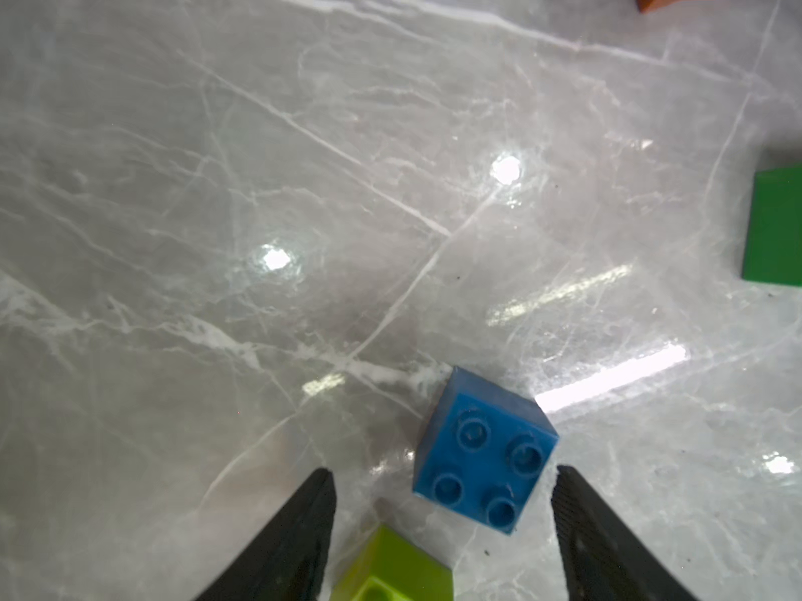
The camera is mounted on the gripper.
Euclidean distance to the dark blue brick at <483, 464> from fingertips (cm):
1.2
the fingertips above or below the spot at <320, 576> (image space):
above
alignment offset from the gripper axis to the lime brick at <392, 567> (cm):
1.7 left, 3.1 down
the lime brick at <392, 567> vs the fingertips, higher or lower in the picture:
lower
